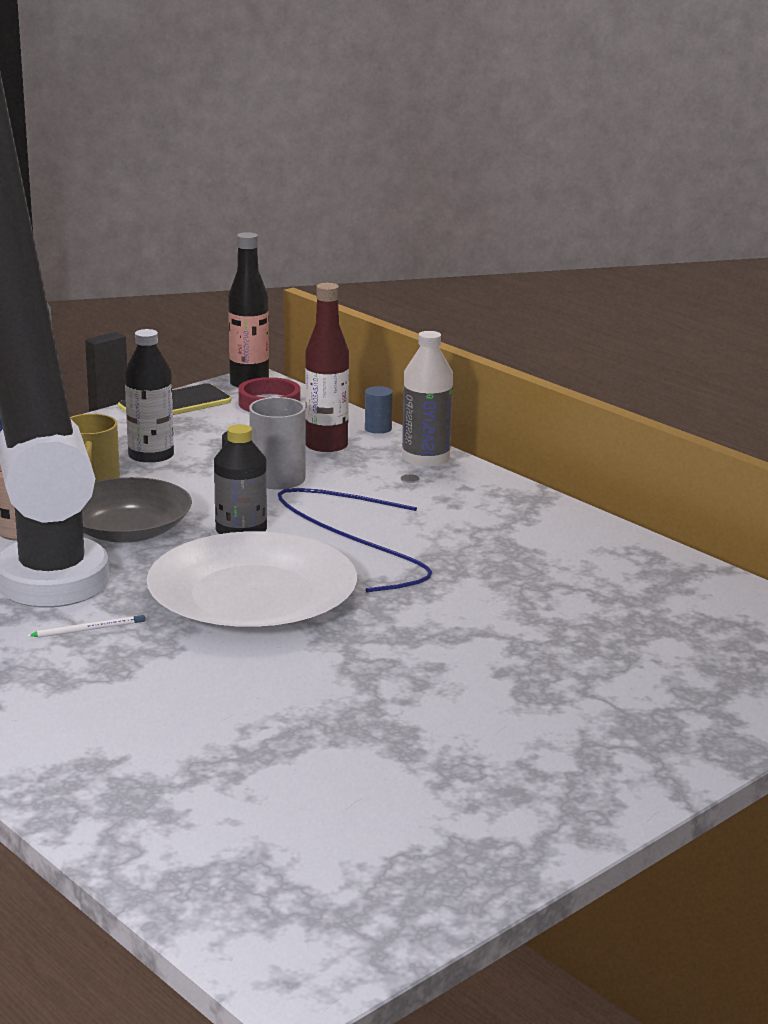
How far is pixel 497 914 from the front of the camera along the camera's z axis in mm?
1489

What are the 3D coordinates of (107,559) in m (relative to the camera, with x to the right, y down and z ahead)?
(-0.323, 0.056, 2.025)

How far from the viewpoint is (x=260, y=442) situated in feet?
7.45

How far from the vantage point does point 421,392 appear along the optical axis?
233.0 centimetres

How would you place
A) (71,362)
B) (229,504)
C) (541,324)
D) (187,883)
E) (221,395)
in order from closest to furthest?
(187,883)
(229,504)
(221,395)
(71,362)
(541,324)

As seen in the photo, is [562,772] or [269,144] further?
[269,144]

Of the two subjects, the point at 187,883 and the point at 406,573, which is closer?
the point at 187,883

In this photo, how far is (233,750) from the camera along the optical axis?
171.6 cm

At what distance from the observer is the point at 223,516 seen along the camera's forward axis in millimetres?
2148

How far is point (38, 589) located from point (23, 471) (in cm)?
14.4

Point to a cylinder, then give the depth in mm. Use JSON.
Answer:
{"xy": [378, 409], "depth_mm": 2461}

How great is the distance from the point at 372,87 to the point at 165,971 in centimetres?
451.7

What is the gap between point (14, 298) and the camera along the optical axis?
1845mm

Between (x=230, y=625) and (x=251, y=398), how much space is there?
697 millimetres

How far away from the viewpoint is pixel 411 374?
233.1cm

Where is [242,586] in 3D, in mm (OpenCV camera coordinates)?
(-166, 87, 2028)

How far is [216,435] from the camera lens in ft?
8.07

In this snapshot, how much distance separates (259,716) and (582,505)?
0.66 metres
